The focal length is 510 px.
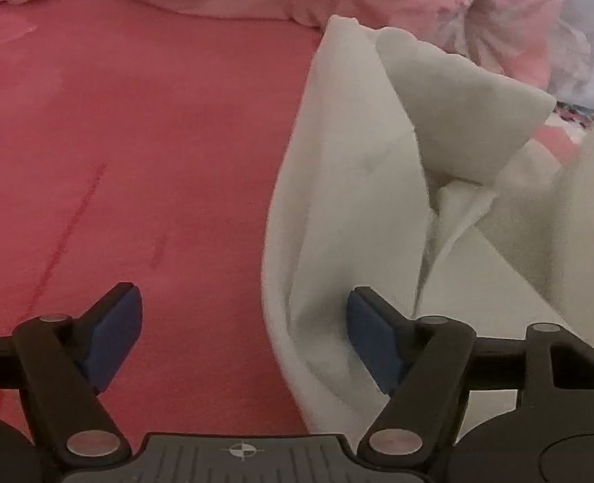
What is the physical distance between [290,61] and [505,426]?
0.33m

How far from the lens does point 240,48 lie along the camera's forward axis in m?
0.35

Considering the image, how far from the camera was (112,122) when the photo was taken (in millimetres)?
245

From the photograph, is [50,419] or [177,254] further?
[177,254]

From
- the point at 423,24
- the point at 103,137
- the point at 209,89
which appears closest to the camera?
the point at 103,137

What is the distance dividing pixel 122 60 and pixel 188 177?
113 mm

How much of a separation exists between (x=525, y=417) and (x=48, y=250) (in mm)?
172

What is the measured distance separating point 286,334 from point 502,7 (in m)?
0.37

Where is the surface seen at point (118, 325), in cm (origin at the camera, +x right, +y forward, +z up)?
(-4.3, 11.8, -2.1)

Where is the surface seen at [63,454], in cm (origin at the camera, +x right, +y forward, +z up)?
(-3.1, 6.1, -3.0)

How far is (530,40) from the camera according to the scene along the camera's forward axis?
0.40 metres

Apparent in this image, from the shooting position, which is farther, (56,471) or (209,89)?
(209,89)

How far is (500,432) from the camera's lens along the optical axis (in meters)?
0.07

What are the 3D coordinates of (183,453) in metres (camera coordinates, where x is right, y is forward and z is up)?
(-0.014, 0.064, -0.029)

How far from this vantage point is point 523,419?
70mm

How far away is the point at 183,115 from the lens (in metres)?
0.27

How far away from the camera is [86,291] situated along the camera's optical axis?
17.6 cm

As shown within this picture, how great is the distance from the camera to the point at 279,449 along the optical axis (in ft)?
0.22

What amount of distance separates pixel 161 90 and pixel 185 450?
0.829 ft

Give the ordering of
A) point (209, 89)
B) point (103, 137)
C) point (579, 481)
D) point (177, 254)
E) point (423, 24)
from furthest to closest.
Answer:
point (423, 24) → point (209, 89) → point (103, 137) → point (177, 254) → point (579, 481)

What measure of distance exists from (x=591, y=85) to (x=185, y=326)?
437 mm

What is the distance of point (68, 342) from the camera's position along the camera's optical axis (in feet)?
0.32

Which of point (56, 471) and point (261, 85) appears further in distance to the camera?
point (261, 85)
